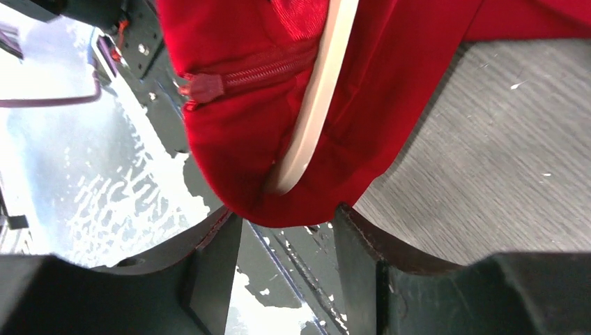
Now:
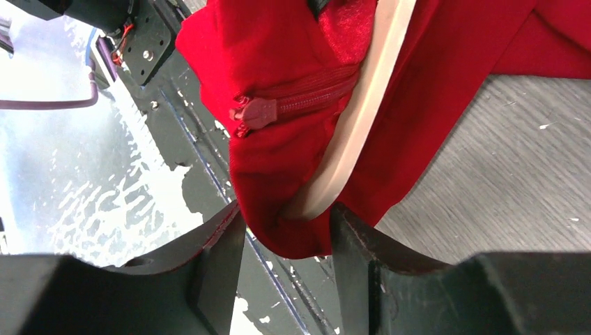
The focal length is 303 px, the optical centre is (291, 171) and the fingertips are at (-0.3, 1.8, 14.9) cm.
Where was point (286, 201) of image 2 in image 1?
[263, 176]
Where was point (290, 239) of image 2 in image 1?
[271, 211]
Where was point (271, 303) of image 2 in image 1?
[269, 276]
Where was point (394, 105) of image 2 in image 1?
[373, 77]
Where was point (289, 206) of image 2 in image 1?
[266, 182]
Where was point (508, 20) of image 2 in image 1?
out of view
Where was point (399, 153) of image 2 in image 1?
[379, 124]
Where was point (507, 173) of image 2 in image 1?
[482, 135]
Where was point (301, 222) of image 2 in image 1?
[278, 195]
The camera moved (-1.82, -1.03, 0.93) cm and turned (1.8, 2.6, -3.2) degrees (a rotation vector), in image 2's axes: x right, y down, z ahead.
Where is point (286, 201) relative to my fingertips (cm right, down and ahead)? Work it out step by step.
Match in image 1: (263, 176)
Lens distortion: small
Corrected for the turn = (263, 176) rotated by (-1.8, -2.6, 3.2) degrees = (249, 184)
Disparity in x = 249 - 286 = -37 px
Pixels from centre = 249 - 291 = -42 px
Depth = (focal length * move right - pixels from centre * move ahead) / disparity = (303 * (-1.82) - (-42) * 0.93) / (-37) = (-551.46 - (-39.06)) / (-37) = -512.4 / (-37) = 13.8 cm
Right of the camera = (x - centre x) * depth / focal length = (286 - 291) * 13.8 / 303 = -0.2 cm
Down from the camera = (y - centre y) * depth / focal length = (201 - 171) * 13.8 / 303 = 1.4 cm
From the fingertips = (right, down, depth) - fingertips = (-0.2, 1.4, 13.8) - (-0.3, 1.8, 14.9) = (0.1, -0.4, -1.1) cm
Between the fingers? maybe
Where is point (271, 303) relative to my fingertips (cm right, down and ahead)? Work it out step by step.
Match in image 1: (269, 276)
Lens distortion: small
Corrected for the turn = (269, 276) rotated by (-1.8, -2.6, 3.2) degrees = (249, 286)
Disparity in x = 249 - 271 = -22 px
Pixels from centre = 249 - 291 = -42 px
Depth = (focal length * move right - pixels from centre * move ahead) / disparity = (303 * (-1.82) - (-42) * 0.93) / (-22) = (-551.46 - (-39.06)) / (-22) = -512.4 / (-22) = 23.3 cm
Right of the camera = (x - centre x) * depth / focal length = (271 - 291) * 23.3 / 303 = -1.5 cm
Down from the camera = (y - centre y) * depth / focal length = (303 - 171) * 23.3 / 303 = 10.2 cm
From the fingertips = (right, down, depth) - fingertips = (-1.5, 10.2, 23.3) - (-0.3, 1.8, 14.9) = (-1.2, 8.4, 8.4) cm
Between the fingers? no
